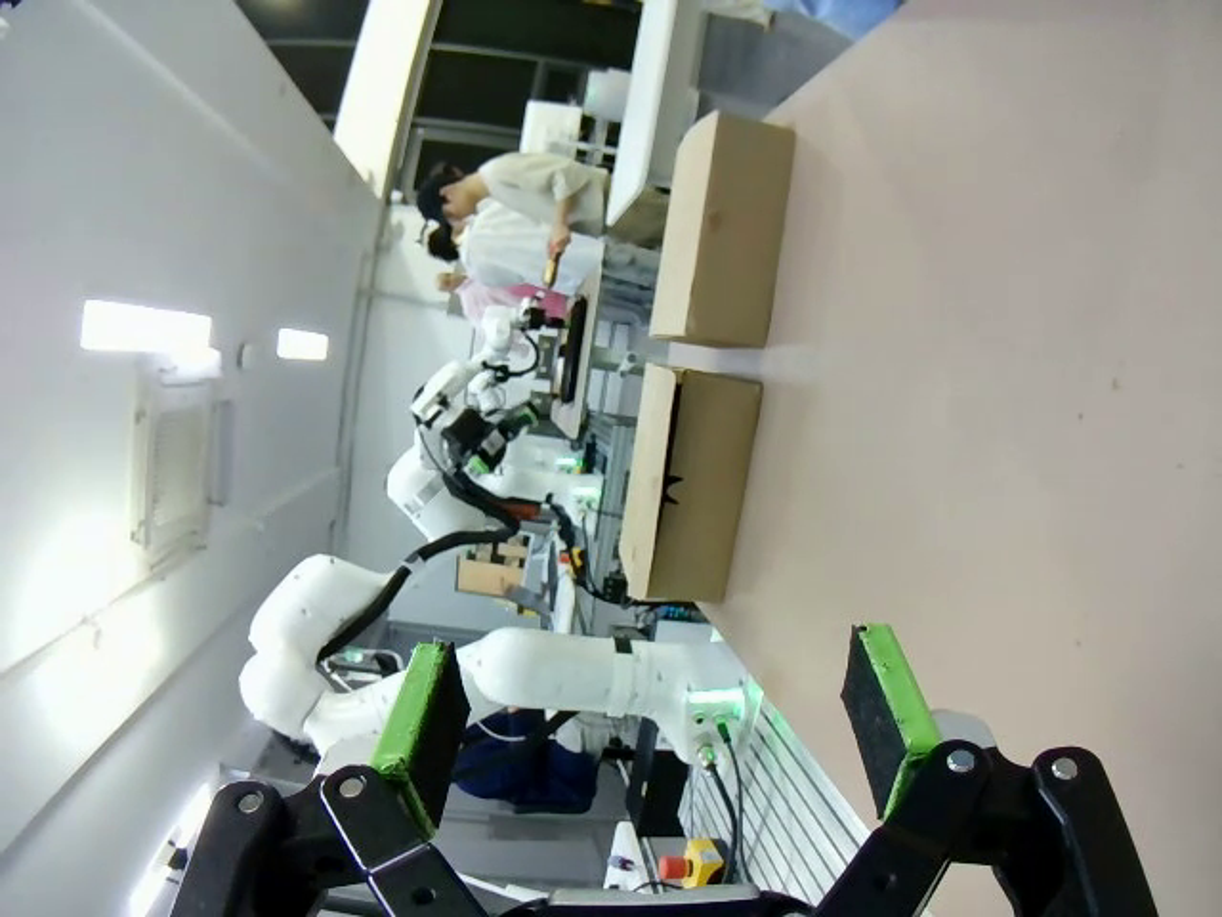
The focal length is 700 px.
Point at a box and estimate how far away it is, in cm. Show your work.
Position in the image: (690, 478)
Edges: (669, 600), (705, 373)
Apparent size = sqrt((705 - 669)^2 + (600 - 373)^2) = 230 px
Actual size: about 23.7 cm
Distance from the camera = focal length * actual size / apparent size = 700 * 23.7 / 230 = 72.1 cm
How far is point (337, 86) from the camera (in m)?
4.716
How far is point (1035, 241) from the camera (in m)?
0.313
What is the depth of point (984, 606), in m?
0.334
